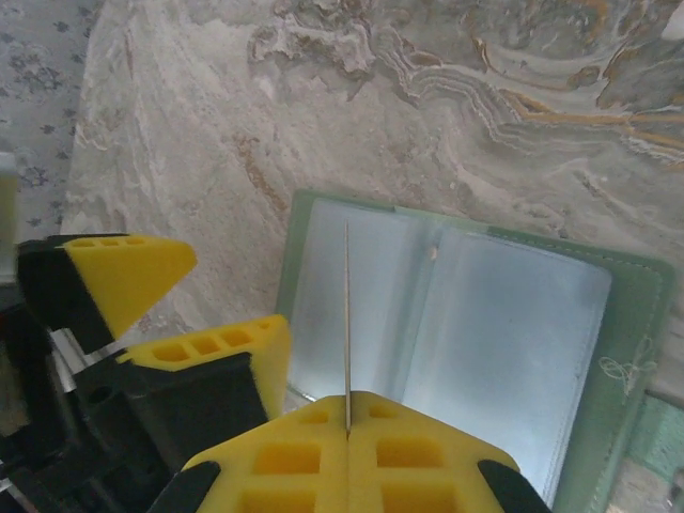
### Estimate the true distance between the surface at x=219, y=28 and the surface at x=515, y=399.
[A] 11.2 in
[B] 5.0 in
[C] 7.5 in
[A] 11.2 in

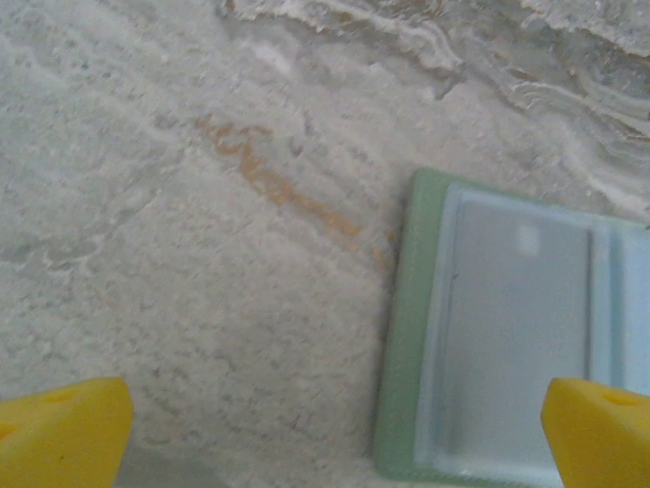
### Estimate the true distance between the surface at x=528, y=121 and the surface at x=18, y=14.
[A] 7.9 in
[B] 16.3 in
[A] 7.9 in

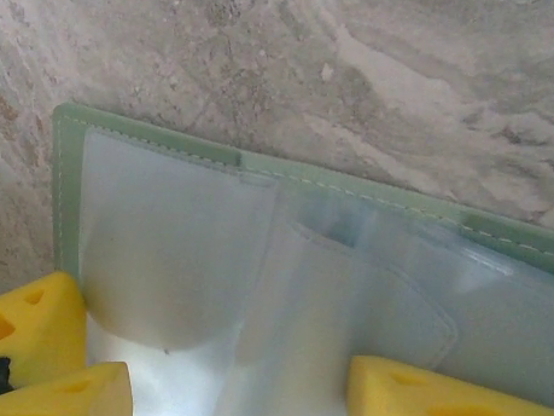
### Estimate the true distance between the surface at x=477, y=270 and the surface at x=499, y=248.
0.2 in.

